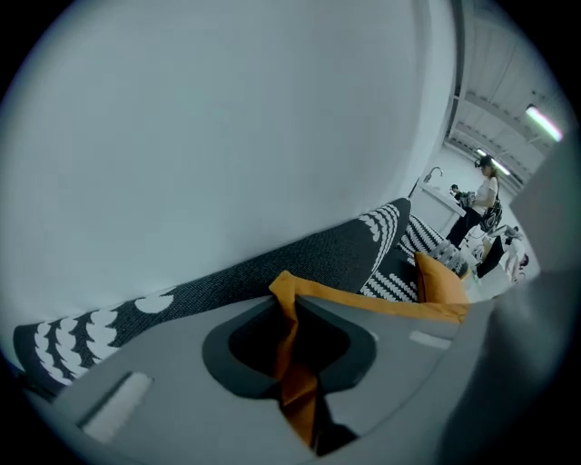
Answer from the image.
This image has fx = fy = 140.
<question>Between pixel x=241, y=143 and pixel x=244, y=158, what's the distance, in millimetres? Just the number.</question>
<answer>12</answer>
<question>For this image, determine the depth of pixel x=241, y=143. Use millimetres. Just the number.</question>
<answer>91</answer>
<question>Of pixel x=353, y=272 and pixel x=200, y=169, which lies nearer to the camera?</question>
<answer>pixel x=200, y=169</answer>
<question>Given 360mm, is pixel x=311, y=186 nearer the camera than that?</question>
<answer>Yes.</answer>
